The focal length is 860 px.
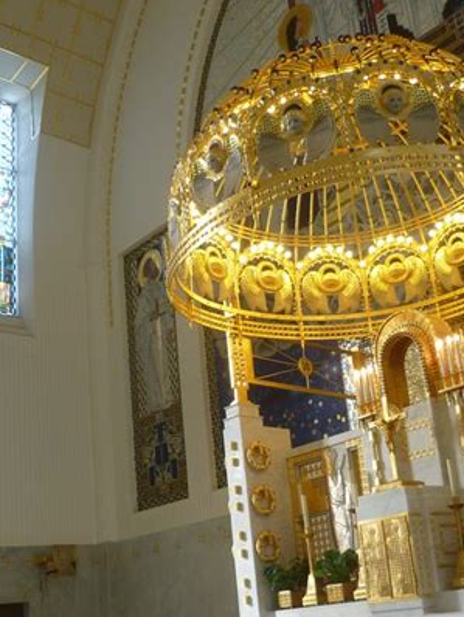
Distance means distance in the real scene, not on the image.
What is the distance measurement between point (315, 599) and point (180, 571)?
170 inches

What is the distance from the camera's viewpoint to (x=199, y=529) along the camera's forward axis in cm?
1137

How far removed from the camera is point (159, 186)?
13.7m

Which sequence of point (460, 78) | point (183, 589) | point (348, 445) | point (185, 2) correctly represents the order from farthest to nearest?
point (185, 2)
point (183, 589)
point (348, 445)
point (460, 78)

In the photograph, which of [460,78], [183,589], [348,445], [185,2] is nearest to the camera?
[460,78]

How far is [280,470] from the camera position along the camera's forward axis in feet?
28.4

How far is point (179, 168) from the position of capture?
781 cm

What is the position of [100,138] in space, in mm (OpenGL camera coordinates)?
(-2213, 2850, -14943)

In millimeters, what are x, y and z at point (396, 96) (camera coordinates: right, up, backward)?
(1274, 1632, -6732)

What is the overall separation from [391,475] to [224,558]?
3.98 meters

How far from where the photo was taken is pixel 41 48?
14.4m

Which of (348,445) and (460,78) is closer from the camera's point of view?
(460,78)

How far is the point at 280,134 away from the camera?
274 inches

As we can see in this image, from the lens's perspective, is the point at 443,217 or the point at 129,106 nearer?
the point at 443,217

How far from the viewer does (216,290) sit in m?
8.56

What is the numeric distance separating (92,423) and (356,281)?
6017 millimetres

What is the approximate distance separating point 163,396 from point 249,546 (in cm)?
473

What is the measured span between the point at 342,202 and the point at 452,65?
2.90 metres

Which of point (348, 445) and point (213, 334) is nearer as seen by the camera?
point (348, 445)

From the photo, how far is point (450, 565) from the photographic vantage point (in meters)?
6.71

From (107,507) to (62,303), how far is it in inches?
130

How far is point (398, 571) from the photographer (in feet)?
21.6

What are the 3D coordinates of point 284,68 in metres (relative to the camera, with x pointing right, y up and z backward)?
(0.43, 1.92, -7.07)
